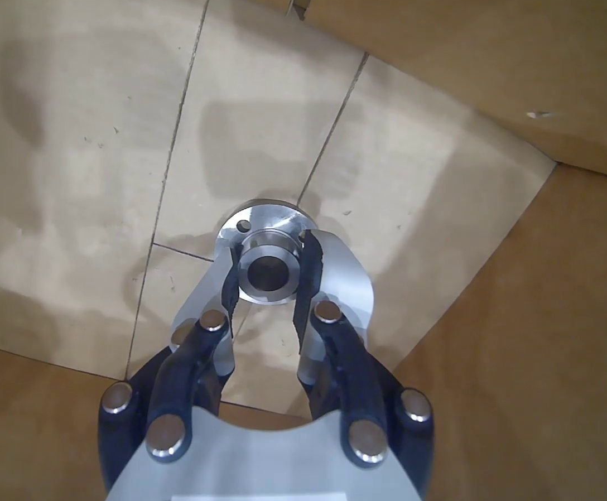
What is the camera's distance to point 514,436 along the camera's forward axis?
110 millimetres

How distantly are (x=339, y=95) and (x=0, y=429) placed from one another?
0.799ft

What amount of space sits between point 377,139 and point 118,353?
0.630 feet

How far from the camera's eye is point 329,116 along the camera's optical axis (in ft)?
0.373

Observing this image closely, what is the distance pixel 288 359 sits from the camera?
0.177 meters

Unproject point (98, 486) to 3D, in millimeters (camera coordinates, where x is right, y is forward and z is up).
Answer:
(-104, 116, -122)

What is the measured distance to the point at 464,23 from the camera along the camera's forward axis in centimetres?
7.0

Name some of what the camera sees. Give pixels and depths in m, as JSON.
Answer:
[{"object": "cardboard box", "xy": [66, 137], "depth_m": 0.102}, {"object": "flanged metal bushing", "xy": [266, 274], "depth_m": 0.122}]

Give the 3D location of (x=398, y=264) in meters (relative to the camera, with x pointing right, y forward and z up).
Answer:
(0.051, 0.152, -0.008)

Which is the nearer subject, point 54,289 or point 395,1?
point 395,1

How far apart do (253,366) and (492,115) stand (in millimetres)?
188

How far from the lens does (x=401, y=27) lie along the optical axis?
0.082 m

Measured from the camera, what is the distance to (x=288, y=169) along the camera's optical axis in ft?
0.398

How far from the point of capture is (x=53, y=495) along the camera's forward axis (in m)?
0.105

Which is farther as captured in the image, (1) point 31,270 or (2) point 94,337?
(2) point 94,337

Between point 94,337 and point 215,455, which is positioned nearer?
point 215,455

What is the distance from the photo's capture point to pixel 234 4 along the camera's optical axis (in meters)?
0.092

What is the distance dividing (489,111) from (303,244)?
0.097 m
